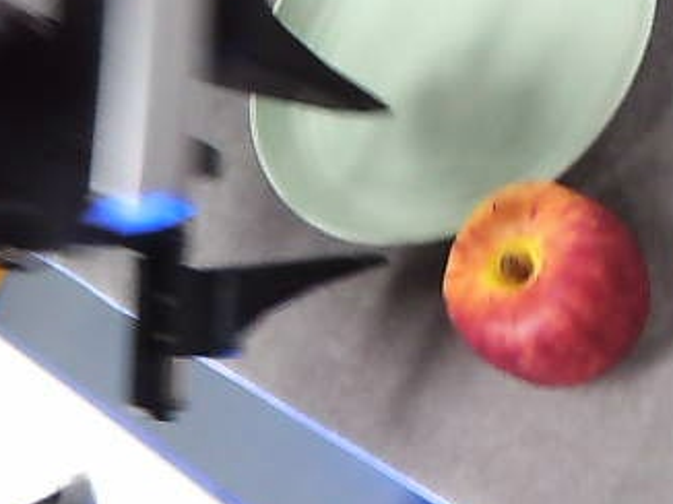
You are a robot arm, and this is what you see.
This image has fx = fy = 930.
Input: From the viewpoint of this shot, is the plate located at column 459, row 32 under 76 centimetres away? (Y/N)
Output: Y
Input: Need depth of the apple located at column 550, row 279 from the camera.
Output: 30.5 centimetres
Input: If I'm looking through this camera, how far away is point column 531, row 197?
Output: 32.0 centimetres
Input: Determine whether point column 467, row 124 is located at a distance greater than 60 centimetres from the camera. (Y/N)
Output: N
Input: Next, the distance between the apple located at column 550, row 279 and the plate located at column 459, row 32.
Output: 18.3 centimetres
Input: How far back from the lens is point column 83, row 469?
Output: 46.7 centimetres
